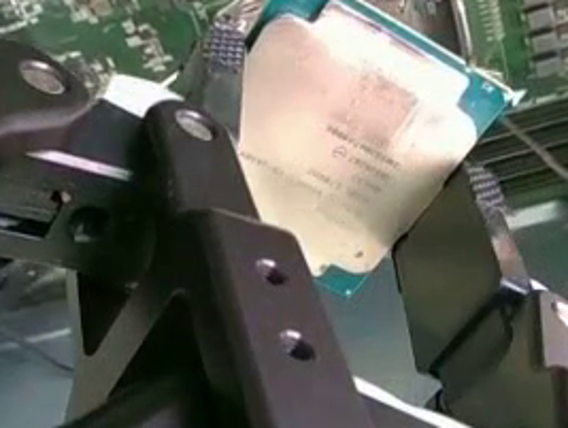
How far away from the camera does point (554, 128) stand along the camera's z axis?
0.348 m

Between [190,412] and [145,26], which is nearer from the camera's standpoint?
[190,412]

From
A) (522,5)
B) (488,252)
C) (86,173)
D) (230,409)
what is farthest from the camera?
(522,5)

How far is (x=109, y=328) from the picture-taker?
10.1cm

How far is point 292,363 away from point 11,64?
0.053m

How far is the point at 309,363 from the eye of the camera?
77 millimetres

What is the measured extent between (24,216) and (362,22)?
0.212 feet

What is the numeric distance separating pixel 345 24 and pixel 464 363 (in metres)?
0.056

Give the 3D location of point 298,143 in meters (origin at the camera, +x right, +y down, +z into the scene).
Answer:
(0.003, -0.012, 0.146)

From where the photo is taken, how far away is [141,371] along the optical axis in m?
0.093

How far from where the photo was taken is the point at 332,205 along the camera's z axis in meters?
0.153

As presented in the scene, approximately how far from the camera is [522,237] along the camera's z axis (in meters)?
0.364

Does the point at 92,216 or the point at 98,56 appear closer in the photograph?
the point at 92,216

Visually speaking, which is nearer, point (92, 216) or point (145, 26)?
point (92, 216)

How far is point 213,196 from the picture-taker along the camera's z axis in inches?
3.87

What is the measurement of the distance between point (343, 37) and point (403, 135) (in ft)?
0.067

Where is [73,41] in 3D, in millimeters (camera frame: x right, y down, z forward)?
(-84, -69, 336)

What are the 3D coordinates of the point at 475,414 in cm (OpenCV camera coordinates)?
(2.6, 2.7, 11.5)

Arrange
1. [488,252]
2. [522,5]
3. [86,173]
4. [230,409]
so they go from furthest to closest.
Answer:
[522,5], [488,252], [86,173], [230,409]

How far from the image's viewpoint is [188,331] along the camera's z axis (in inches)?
3.37

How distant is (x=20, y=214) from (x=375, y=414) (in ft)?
0.157

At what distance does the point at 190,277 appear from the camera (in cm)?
8.7

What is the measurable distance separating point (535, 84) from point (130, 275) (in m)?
0.268
